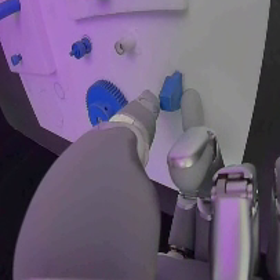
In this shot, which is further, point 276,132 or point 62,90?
point 62,90

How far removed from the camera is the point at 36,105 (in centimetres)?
33.9

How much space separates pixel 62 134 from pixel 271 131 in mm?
331

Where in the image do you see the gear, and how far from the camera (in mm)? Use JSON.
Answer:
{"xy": [105, 102], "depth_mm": 199}

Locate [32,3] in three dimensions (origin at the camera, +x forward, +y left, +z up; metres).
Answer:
(0.179, 0.127, 0.125)

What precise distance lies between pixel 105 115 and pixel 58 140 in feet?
0.726

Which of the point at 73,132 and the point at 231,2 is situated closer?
the point at 231,2

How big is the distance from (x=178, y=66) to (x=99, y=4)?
0.080m

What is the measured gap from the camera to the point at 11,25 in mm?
218

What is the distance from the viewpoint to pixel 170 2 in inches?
4.60

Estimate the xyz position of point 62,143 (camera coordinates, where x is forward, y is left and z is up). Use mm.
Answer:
(372, 158, -6)

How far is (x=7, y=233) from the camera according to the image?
0.651m

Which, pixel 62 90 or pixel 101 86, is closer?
pixel 101 86

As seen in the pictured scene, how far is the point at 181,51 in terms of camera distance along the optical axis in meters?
0.141

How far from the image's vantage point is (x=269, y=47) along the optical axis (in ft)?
0.351

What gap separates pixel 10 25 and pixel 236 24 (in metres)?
0.284

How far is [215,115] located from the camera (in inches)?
6.18

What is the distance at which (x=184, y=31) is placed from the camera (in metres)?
0.130
